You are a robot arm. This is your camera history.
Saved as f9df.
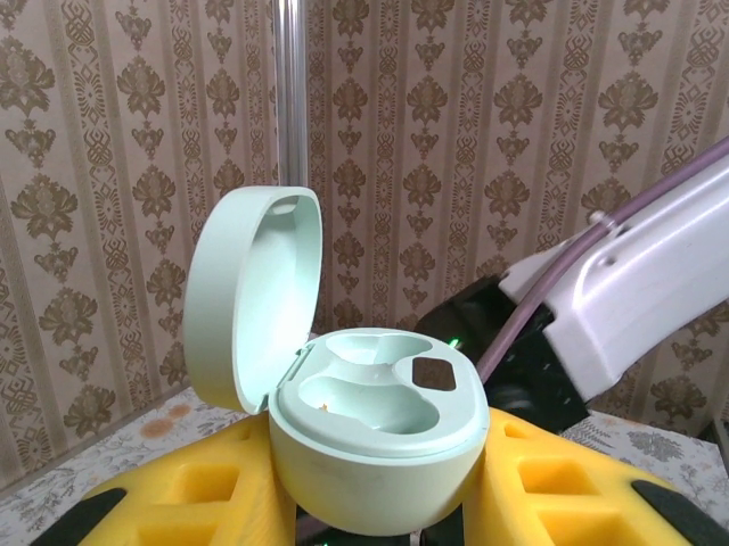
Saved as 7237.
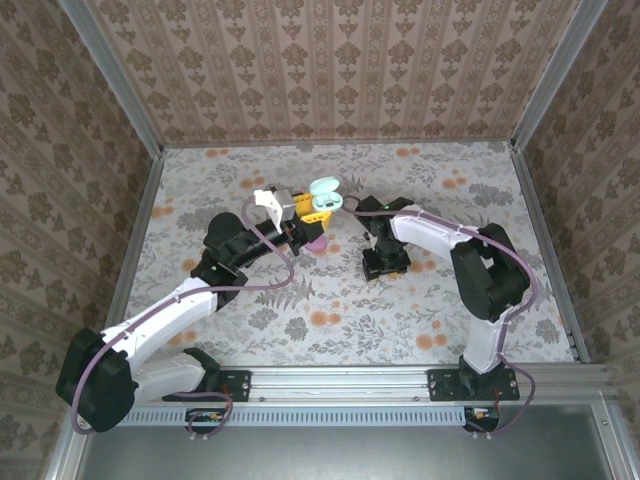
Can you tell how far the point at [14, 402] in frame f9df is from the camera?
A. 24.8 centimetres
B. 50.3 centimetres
B. 50.3 centimetres

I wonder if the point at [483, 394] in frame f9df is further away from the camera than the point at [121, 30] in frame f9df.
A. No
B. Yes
A. No

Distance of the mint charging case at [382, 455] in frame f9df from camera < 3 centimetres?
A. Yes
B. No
B. No

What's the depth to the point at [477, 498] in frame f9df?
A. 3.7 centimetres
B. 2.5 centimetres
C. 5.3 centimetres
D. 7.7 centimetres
D. 7.7 centimetres

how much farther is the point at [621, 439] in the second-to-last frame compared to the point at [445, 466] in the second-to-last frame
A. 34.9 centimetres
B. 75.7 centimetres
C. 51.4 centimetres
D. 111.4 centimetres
C. 51.4 centimetres

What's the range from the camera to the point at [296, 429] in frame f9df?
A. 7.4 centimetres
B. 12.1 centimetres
A. 7.4 centimetres

